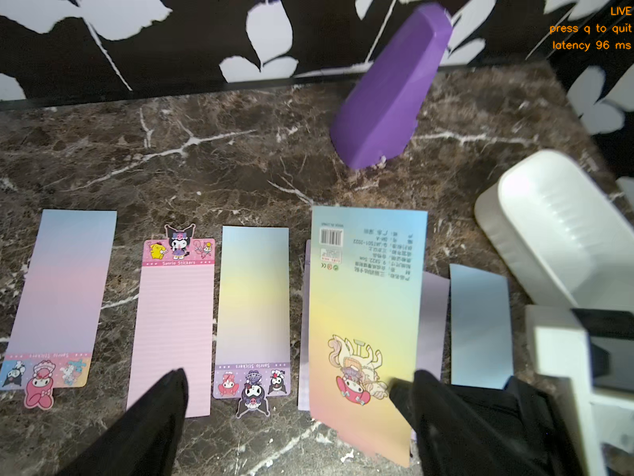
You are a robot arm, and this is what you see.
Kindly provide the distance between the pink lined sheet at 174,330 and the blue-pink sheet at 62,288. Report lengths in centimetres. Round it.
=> Measured in 3D, the distance from the pink lined sheet at 174,330 to the blue-pink sheet at 62,288 is 15 cm.
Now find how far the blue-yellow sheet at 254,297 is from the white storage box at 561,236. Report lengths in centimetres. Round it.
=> The white storage box at 561,236 and the blue-yellow sheet at 254,297 sit about 52 cm from each other.
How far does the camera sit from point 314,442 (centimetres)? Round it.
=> The distance between the lens and point 314,442 is 33 cm.
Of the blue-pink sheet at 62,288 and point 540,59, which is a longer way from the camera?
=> Comparing how far the blue-pink sheet at 62,288 and point 540,59 are from the camera, the farther is point 540,59.
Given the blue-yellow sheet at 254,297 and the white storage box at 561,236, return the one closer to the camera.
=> The nearer to the camera, of the blue-yellow sheet at 254,297 and the white storage box at 561,236, is the blue-yellow sheet.
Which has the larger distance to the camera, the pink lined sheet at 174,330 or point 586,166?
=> As for the pink lined sheet at 174,330 and point 586,166, the farther away is point 586,166.
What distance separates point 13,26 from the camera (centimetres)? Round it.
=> The z-distance from the camera to point 13,26 is 30 cm.
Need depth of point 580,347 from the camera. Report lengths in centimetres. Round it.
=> As far as I can tell, point 580,347 is 15 cm from the camera.
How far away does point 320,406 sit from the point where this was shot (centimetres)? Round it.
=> Point 320,406 appears at a camera distance of 27 cm.
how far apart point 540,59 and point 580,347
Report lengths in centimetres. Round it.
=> The Euclidean distance from point 540,59 to point 580,347 measures 74 cm.
